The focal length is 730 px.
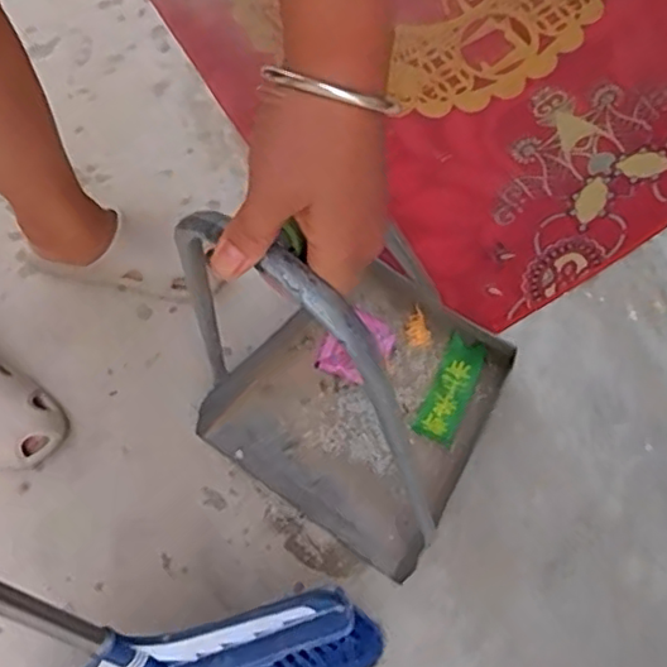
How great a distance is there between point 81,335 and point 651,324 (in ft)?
2.498

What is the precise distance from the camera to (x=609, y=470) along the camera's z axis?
914 millimetres

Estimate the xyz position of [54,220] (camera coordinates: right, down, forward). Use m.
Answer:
(-0.320, -0.130, 0.844)

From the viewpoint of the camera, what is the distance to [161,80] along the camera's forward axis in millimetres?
1085

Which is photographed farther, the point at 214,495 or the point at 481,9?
the point at 481,9

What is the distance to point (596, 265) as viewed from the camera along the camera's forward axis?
1.007 meters

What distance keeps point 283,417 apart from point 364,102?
634 millimetres

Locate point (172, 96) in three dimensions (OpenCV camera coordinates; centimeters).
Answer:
(-23.6, -34.7, 107.9)

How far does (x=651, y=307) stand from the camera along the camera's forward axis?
0.989 metres

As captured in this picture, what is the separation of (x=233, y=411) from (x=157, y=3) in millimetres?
654

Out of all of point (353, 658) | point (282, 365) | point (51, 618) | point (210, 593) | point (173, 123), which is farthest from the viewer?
point (173, 123)

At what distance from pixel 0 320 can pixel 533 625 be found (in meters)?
0.766

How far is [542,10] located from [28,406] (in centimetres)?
91.7

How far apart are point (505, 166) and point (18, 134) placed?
2.120ft

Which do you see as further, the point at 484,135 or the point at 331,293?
the point at 484,135

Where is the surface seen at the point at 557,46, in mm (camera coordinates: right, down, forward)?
(333, -427, 1091)

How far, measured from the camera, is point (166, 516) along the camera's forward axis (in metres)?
0.889

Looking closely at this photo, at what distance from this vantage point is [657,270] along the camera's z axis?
100.0cm

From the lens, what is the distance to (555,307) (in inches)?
38.75

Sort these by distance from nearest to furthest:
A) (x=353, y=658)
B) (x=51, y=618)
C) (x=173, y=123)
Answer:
(x=51, y=618)
(x=353, y=658)
(x=173, y=123)

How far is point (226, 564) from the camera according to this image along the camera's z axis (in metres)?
0.866

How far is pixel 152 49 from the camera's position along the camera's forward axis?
1089 millimetres
